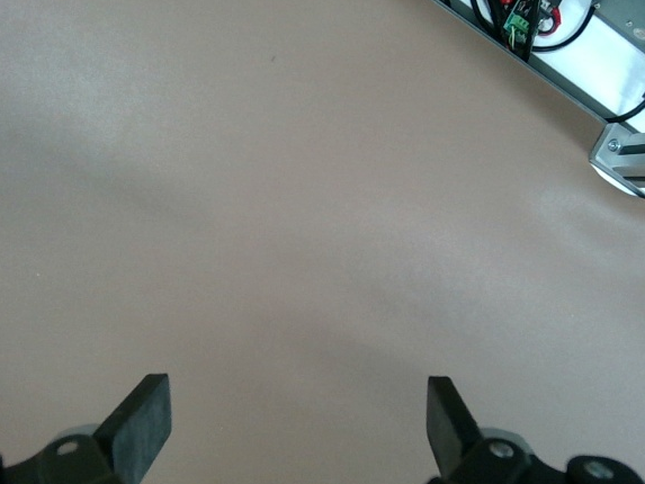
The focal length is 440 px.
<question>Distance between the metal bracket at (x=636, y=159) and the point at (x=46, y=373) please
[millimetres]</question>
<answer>I get 545 millimetres.</answer>
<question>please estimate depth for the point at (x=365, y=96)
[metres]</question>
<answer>Depth: 0.376 metres.</answer>
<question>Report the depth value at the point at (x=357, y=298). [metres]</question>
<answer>Maybe 0.398 metres.</answer>
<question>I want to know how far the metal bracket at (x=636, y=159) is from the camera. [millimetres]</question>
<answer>I'd estimate 383 millimetres.</answer>
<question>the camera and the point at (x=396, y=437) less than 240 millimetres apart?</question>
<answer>No.</answer>
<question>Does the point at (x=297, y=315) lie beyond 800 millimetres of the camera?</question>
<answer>No.</answer>
